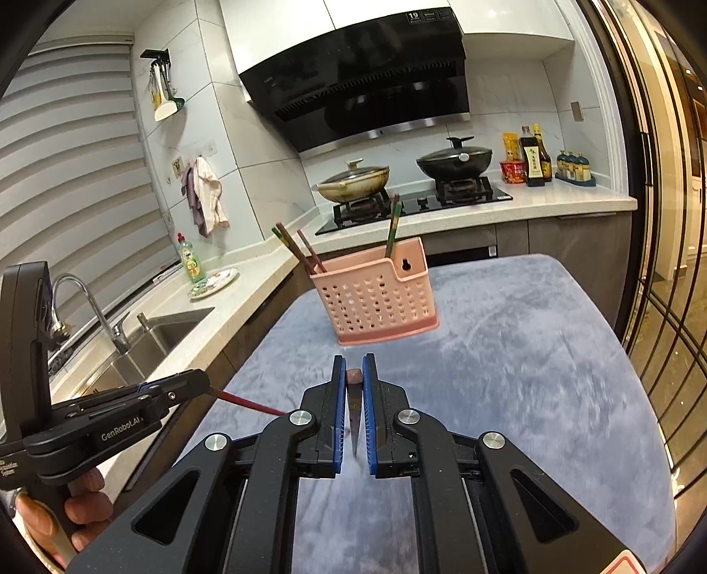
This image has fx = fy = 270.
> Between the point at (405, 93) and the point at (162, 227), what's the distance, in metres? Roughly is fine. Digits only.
1.27
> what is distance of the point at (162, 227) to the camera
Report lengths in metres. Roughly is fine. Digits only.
1.02
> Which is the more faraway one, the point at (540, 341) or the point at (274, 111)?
point at (274, 111)
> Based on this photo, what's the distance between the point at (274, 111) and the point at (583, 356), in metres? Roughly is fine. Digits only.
1.31
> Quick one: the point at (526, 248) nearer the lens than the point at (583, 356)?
No
